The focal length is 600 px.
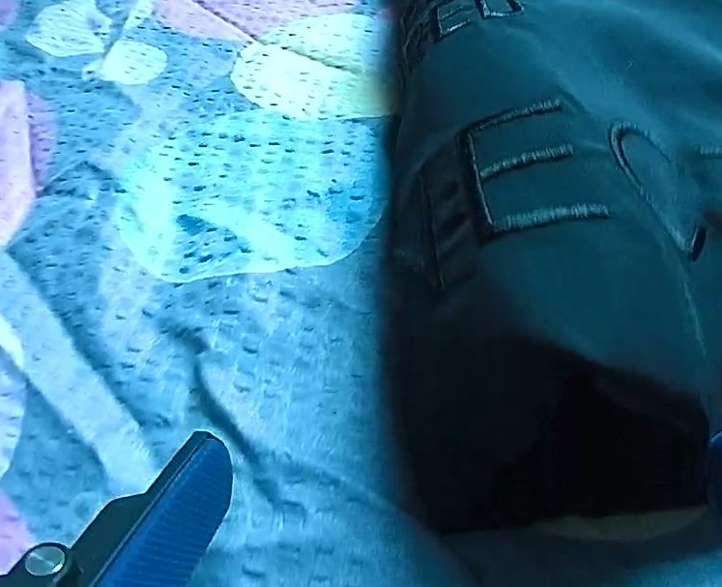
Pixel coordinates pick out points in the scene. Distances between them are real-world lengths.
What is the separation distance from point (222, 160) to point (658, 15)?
164mm

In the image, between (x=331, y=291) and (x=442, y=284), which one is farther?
(x=331, y=291)

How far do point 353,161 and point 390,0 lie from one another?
139 millimetres

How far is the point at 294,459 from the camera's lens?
0.135m

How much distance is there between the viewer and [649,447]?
0.107 m

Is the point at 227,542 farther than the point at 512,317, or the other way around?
the point at 227,542

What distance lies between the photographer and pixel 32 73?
0.844 ft

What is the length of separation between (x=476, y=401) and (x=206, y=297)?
0.089 meters

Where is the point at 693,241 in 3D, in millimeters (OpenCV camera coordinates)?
(75, -12, 120)

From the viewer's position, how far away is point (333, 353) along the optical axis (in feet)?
0.507

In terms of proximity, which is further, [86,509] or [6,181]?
[6,181]

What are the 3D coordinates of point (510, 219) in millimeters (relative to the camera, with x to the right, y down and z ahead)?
(28, -14, 108)

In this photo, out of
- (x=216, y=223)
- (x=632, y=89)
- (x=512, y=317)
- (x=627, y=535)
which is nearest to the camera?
(x=512, y=317)

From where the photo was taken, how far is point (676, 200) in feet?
0.397

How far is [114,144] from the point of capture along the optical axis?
21.4cm

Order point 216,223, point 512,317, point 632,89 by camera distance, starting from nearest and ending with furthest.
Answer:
point 512,317, point 632,89, point 216,223

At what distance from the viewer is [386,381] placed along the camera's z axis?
14.9 centimetres

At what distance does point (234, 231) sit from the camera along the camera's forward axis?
0.182 m

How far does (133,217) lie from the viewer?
0.189 m

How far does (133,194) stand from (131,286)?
0.140ft

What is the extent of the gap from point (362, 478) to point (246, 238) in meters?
0.083

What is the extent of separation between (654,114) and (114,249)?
165mm

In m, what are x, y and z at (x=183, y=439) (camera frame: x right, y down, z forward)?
(-0.044, 0.035, 0.138)
